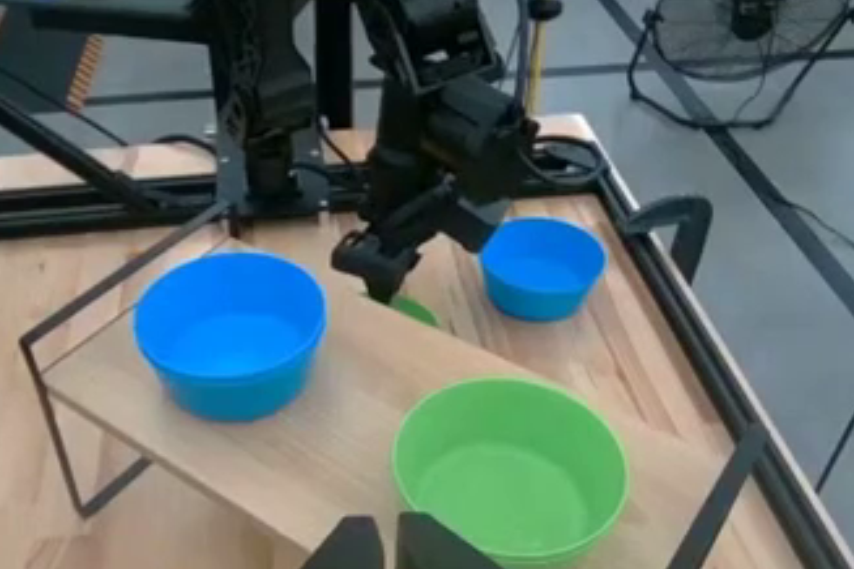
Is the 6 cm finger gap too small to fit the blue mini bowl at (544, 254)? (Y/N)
Y
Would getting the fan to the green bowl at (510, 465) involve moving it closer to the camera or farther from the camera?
closer
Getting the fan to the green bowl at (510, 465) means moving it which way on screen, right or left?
left
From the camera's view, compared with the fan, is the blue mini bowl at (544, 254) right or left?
left
